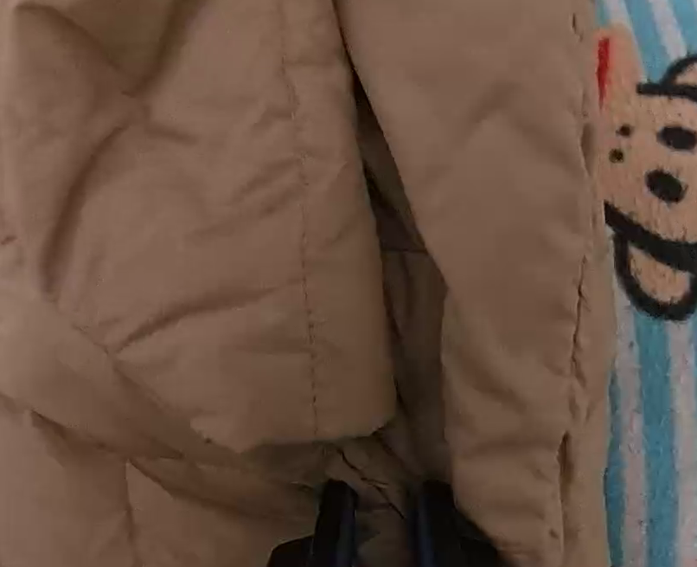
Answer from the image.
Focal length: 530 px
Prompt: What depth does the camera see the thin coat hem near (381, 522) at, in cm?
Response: 10.8 cm

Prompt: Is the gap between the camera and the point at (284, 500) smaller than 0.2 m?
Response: yes

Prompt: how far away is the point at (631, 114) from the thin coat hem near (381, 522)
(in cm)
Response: 12.8 cm

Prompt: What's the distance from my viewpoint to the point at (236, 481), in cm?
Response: 11.3 cm

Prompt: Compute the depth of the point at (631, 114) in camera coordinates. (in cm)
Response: 13.2 cm

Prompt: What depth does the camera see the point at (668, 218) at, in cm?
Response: 12.2 cm

